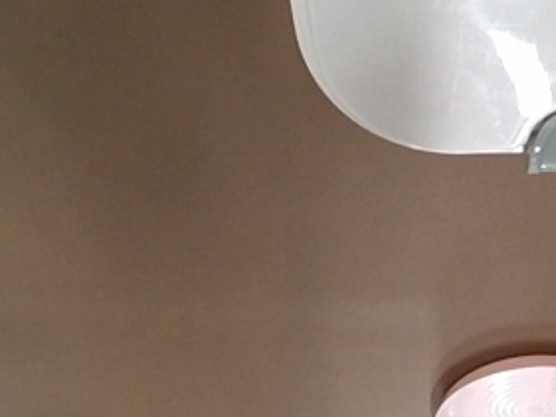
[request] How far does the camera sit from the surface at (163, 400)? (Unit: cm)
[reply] Depth: 72.3 centimeters.
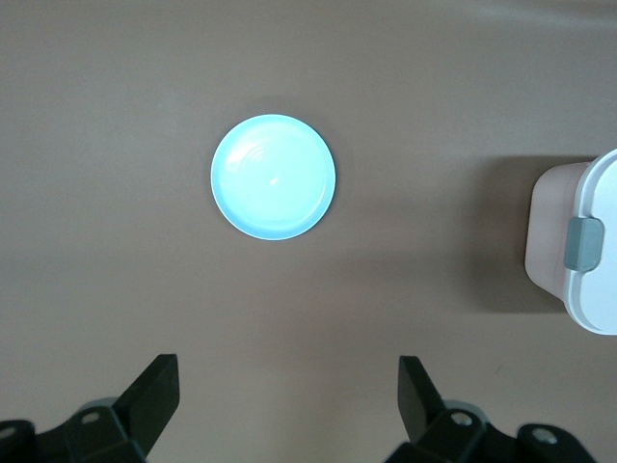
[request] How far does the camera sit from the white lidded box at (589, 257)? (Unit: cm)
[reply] Depth: 44.5 centimeters.
